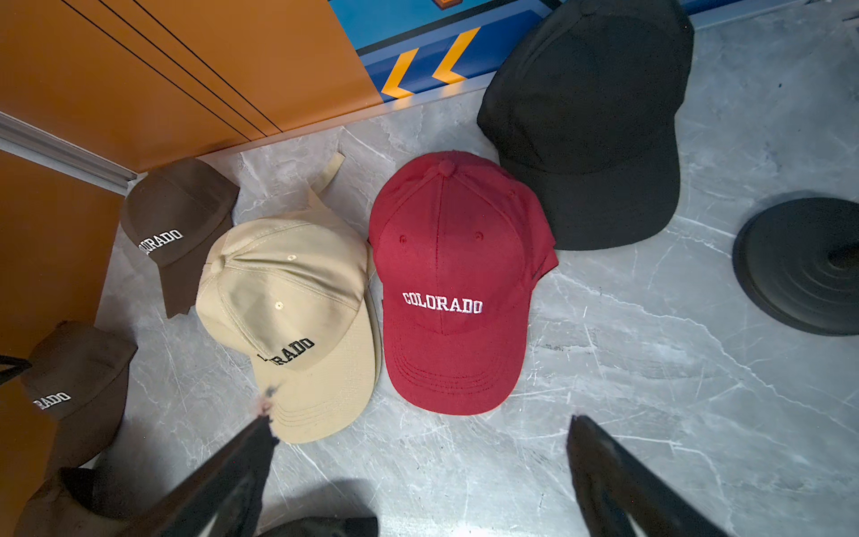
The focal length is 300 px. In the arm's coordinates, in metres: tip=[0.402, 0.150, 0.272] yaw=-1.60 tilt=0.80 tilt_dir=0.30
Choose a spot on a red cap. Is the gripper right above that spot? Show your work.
Red cap: at (461, 236)
Where the gripper would land: (491, 382)
Offset right in the image ≈ -0.011 m
Offset up in the image ≈ 0.116 m
Image right, in the arm's axes = (cos(yaw), sin(yaw)) = (cos(-1.60), sin(-1.60)) = (-0.029, -1.000)
Image up, in the arm's axes = (-sin(yaw), cos(yaw)) = (1.000, -0.029)
Move = offset right × image right + offset up × image up = -0.011 × (-0.029, -1.000) + 0.116 × (1.000, -0.029) = (0.116, 0.008) m
New position = tip + move = (0.402, 0.150) + (0.116, 0.008) = (0.518, 0.158) m
Length of the move = √(0.116² + 0.008²) = 0.116 m
Lined up (within 0.02 m)? 0.116 ≥ 0.02, so no
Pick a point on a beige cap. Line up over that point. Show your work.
Beige cap: at (282, 303)
Where the gripper would land: (491, 382)
Offset right in the image ≈ -0.210 m
Offset up in the image ≈ 0.072 m
Image right, in the arm's axes = (cos(yaw), sin(yaw)) = (cos(-1.60), sin(-1.60)) = (-0.029, -1.000)
Image up, in the arm's axes = (-sin(yaw), cos(yaw)) = (1.000, -0.029)
Move = offset right × image right + offset up × image up = -0.210 × (-0.029, -1.000) + 0.072 × (1.000, -0.029) = (0.078, 0.208) m
New position = tip + move = (0.402, 0.150) + (0.078, 0.208) = (0.480, 0.358) m
Length of the move = √(0.078² + 0.208²) = 0.222 m
Lined up to begin with (within 0.02 m)? 0.222 ≥ 0.02, so no
